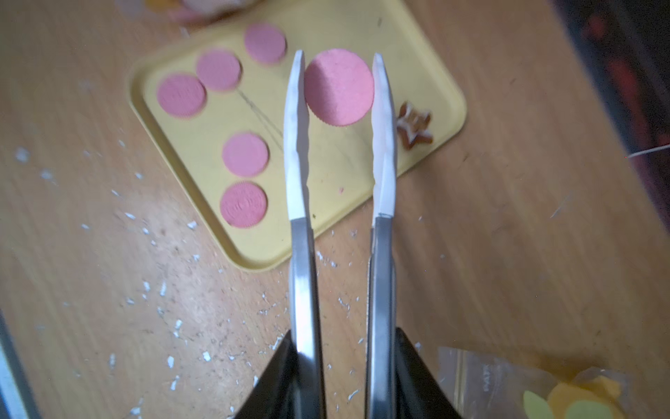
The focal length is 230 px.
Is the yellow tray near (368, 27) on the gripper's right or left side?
Right, that's it.
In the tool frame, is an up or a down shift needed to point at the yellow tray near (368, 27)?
It's up.
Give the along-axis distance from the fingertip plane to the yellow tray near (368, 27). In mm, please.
Roughly 280 millimeters.
